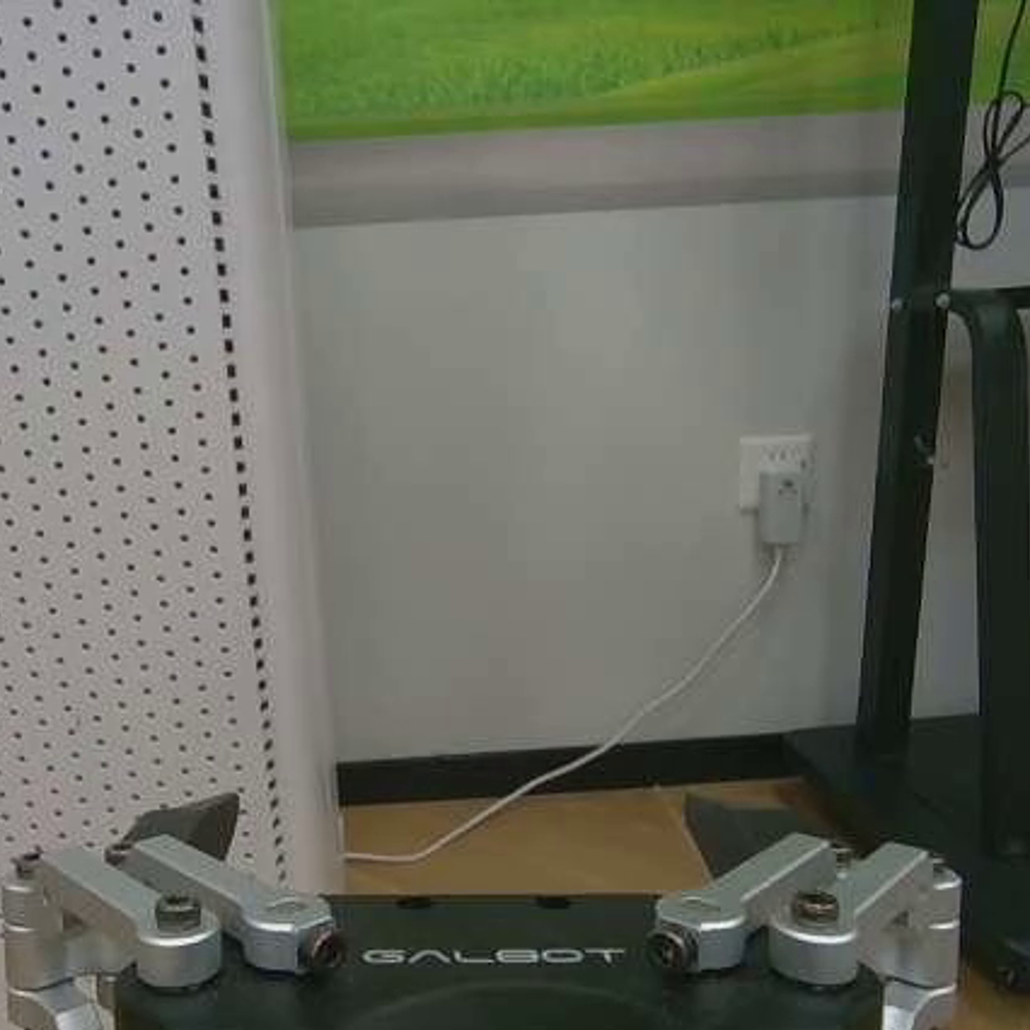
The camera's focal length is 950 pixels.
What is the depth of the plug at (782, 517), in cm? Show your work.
Physical span: about 8.5 cm
Edge pixels: (782, 470), (782, 545)
Apparent span = 545 - 470 = 75 px
Depth = focal length * physical span / apparent span = 950 * 8.5 / 75 = 107.7 cm
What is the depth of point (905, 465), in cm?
96.1
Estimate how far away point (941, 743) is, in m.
1.075
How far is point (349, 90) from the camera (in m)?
0.970
